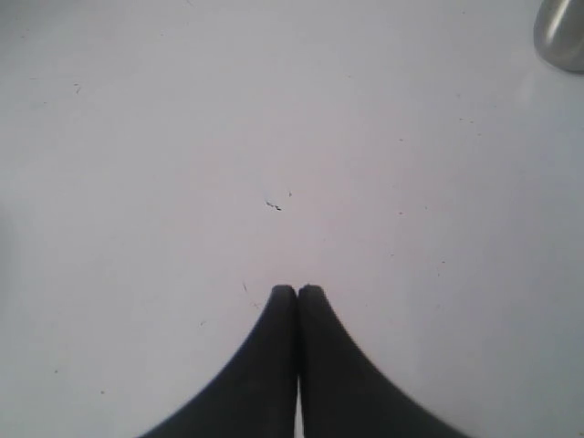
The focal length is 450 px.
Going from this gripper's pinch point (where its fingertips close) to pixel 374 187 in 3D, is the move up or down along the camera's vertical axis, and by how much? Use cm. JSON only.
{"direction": "up", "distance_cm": 4.1}

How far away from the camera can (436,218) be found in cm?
32.5

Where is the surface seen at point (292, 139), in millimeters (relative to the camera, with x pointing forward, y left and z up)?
(387, -2, 52)

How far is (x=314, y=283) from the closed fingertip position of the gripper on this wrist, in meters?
0.186

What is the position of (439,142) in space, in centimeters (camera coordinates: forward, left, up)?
(36.8, -12.1, 4.6)

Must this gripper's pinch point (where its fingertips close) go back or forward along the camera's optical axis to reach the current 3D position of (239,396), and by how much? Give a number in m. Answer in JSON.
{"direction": "back", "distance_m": 0.050}

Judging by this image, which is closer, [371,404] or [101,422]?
[371,404]

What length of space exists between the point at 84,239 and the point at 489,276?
292 millimetres

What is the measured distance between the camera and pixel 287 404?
0.224ft

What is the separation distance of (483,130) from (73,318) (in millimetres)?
340

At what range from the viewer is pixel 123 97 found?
447mm

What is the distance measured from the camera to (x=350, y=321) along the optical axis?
0.934 ft

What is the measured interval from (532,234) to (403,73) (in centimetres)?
19.1

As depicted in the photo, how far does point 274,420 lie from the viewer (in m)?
0.062

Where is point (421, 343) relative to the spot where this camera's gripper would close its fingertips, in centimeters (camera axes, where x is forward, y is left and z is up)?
(15.3, -7.7, -5.5)

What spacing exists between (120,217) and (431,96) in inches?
11.14

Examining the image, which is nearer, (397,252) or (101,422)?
(101,422)

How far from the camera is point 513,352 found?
0.869 feet

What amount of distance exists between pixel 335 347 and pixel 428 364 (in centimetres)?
20.6

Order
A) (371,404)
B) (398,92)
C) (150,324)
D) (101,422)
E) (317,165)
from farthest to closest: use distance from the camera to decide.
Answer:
(398,92), (317,165), (150,324), (101,422), (371,404)

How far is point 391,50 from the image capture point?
446 millimetres

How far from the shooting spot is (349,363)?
0.260 ft

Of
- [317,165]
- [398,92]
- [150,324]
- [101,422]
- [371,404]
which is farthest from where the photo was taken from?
[398,92]

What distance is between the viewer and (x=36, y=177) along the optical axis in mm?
390

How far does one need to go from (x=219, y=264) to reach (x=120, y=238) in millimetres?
83

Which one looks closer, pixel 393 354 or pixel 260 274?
pixel 393 354

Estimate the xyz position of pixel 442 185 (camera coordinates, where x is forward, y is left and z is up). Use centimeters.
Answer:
(34.2, -11.5, 1.0)
